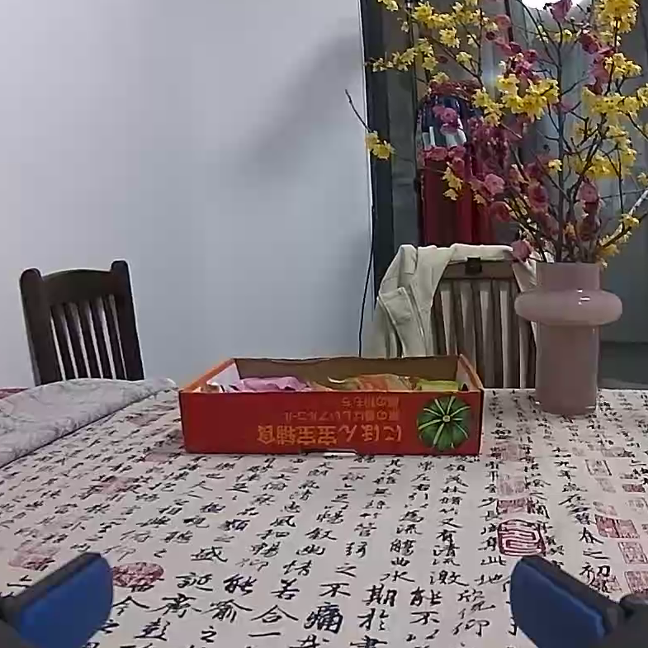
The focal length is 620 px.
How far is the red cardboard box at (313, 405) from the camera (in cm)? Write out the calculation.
Real size ≈ 32.2 cm
Opposite edges: (180, 405), (482, 405)
Apparent size = 482 − 180 = 302 px
Depth = focal length × real size / apparent size = 620 × 32.2 / 302 = 66.1 cm
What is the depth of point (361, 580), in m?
0.40
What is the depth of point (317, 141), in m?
2.10
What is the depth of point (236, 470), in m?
0.62
